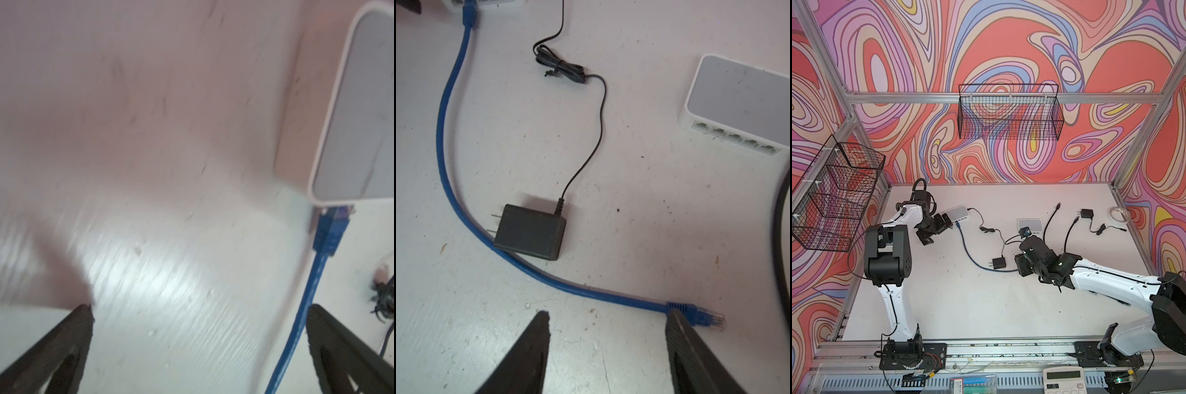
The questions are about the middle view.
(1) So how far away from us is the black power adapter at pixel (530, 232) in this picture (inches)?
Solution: Maybe 7.1 inches.
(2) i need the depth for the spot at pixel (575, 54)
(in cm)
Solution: Approximately 25.1 centimeters.
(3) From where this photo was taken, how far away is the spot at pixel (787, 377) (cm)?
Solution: I'd estimate 15.8 centimeters.
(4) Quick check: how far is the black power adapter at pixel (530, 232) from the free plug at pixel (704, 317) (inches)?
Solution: Somewhere around 6.0 inches.
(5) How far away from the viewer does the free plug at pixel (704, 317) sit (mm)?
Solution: The depth is 171 millimeters.
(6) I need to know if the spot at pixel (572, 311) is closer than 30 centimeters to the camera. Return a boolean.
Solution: true
